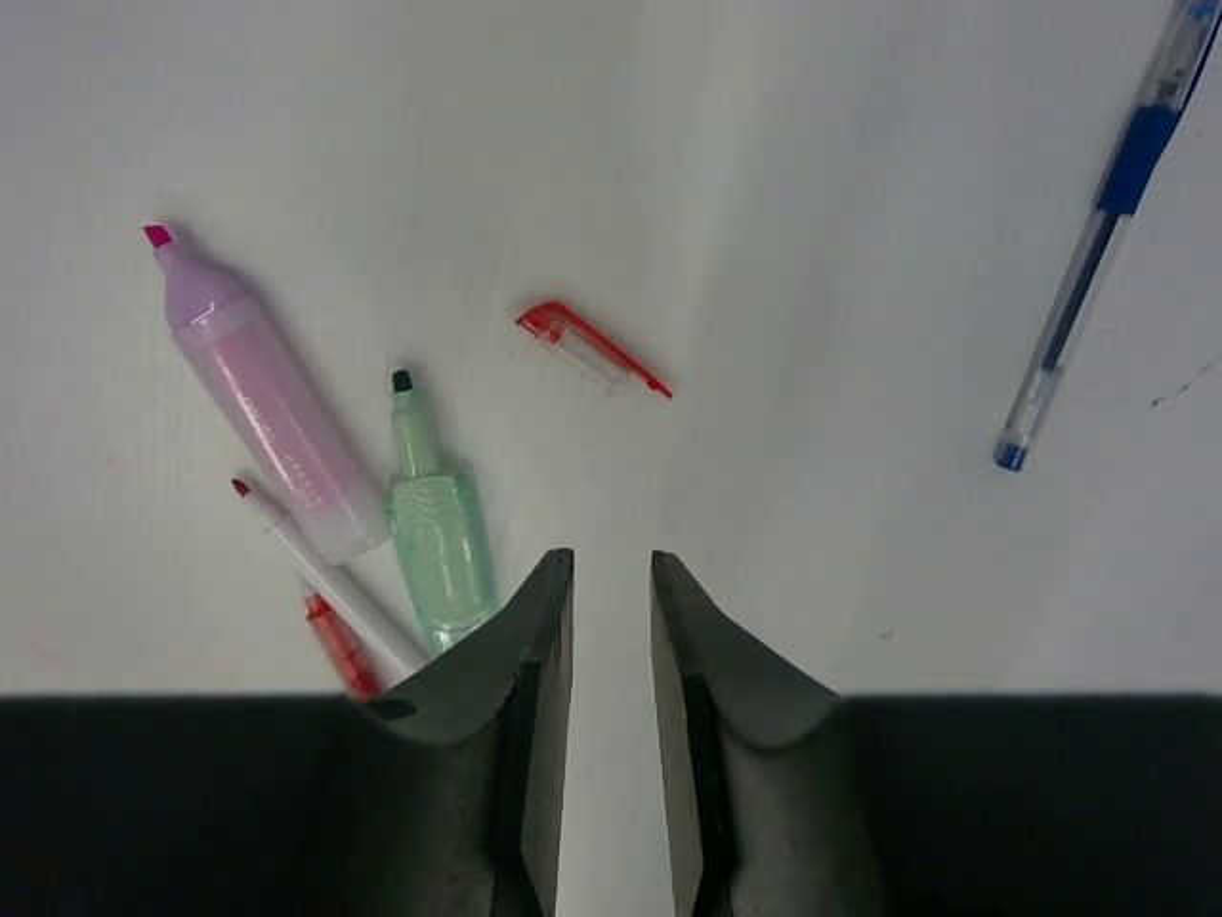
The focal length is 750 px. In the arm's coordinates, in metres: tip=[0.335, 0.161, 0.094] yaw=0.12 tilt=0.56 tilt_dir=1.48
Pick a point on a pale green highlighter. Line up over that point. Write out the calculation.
Pale green highlighter: at (434, 514)
Where the gripper would land: (576, 441)
Error right in the image ≈ -0.043 m
Error up in the image ≈ -0.018 m
Image right, in the arm's axes = (cos(yaw), sin(yaw)) = (cos(0.12), sin(0.12)) = (0.993, 0.120)
Image up, in the arm's axes = (-sin(yaw), cos(yaw)) = (-0.120, 0.993)
Move = error right × image right + error up × image up = -0.043 × (0.993, 0.120) + (-0.018) × (-0.120, 0.993) = (-0.041, -0.023) m
Goal = tip + move = (0.335, 0.161) + (-0.041, -0.023) = (0.294, 0.138) m
Distance to move = √((-0.041)² + (-0.023)²) = 0.047 m
Lined up before the move (within 0.02 m)? 0.047 ≥ 0.02, so no
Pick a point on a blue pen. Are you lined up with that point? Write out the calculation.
Blue pen: at (1186, 46)
Where the gripper would land: (576, 441)
Error right in the image ≈ 0.176 m
Error up in the image ≈ 0.111 m
Image right, in the arm's axes = (cos(yaw), sin(yaw)) = (cos(0.12), sin(0.12)) = (0.993, 0.120)
Image up, in the arm's axes = (-sin(yaw), cos(yaw)) = (-0.120, 0.993)
Move = error right × image right + error up × image up = 0.176 × (0.993, 0.120) + 0.111 × (-0.120, 0.993) = (0.161, 0.131) m
Goal = tip + move = (0.335, 0.161) + (0.161, 0.131) = (0.496, 0.292) m
Distance to move = √(0.161² + 0.131²) = 0.208 m
Lined up (within 0.02 m)? 0.208 ≥ 0.02, so no
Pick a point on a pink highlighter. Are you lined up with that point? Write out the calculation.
Pink highlighter: at (222, 333)
Where the gripper would land: (576, 441)
Error right in the image ≈ -0.094 m
Error up in the image ≈ 0.038 m
Image right, in the arm's axes = (cos(yaw), sin(yaw)) = (cos(0.12), sin(0.12)) = (0.993, 0.120)
Image up, in the arm's axes = (-sin(yaw), cos(yaw)) = (-0.120, 0.993)
Move = error right × image right + error up × image up = -0.094 × (0.993, 0.120) + 0.038 × (-0.120, 0.993) = (-0.098, 0.026) m
Goal = tip + move = (0.335, 0.161) + (-0.098, 0.026) = (0.237, 0.187) m
Distance to move = √((-0.098)² + 0.026²) = 0.101 m
Lined up (within 0.02 m)? 0.101 ≥ 0.02, so no
